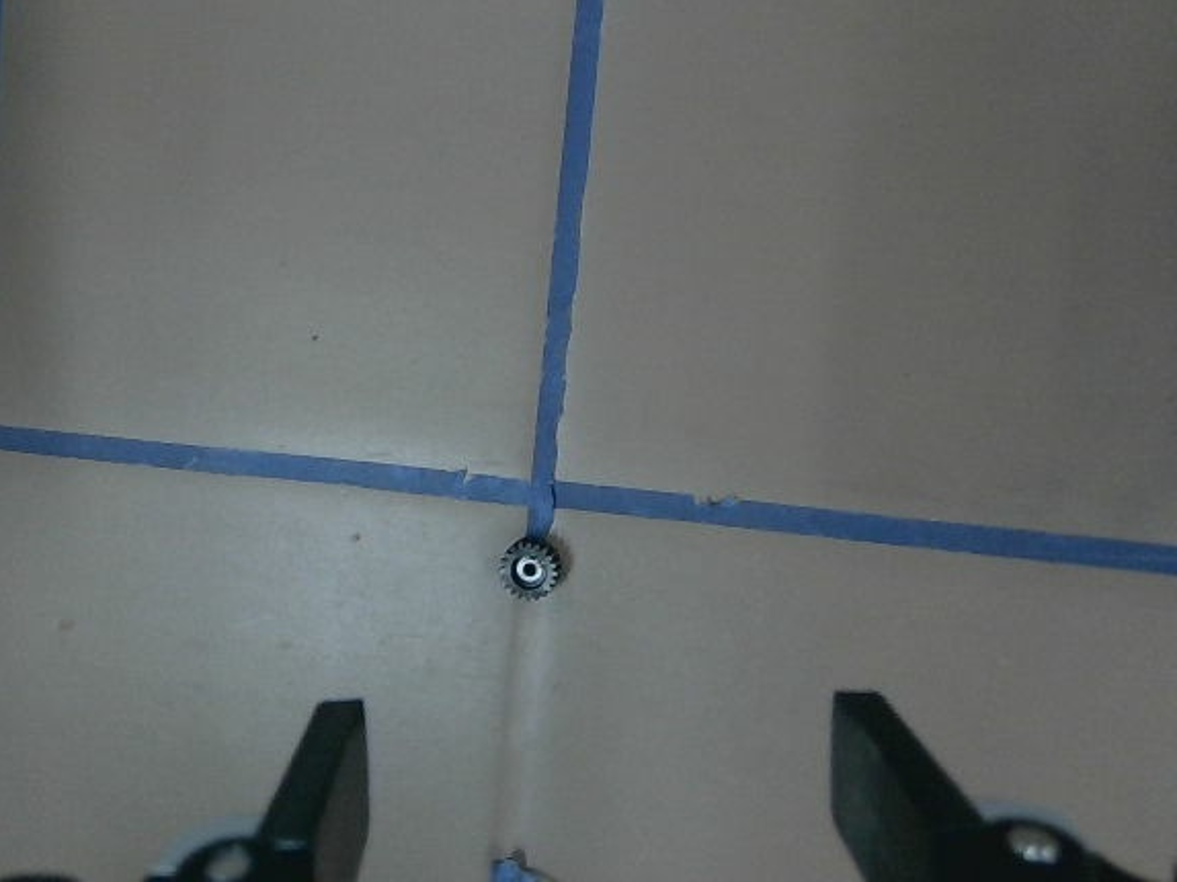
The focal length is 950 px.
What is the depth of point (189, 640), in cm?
37.8
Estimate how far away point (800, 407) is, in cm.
33.6
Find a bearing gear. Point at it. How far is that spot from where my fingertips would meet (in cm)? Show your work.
Where the fingertips would meet: at (595, 733), depth ≈ 16.0 cm
Bearing gear: at (532, 565), depth ≈ 34.8 cm
Ahead = object depth - fingertip depth = 34.8 - 16.0 = 18.8 cm
Right of the fingertips ≈ -0.9 cm
Down from the fingertips ≈ 0.6 cm
Straight-line distance = √(ahead² + right² + down²) = √(18.8² + (-0.9)² + 0.6²) = 18.8 cm
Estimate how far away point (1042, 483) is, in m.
0.32
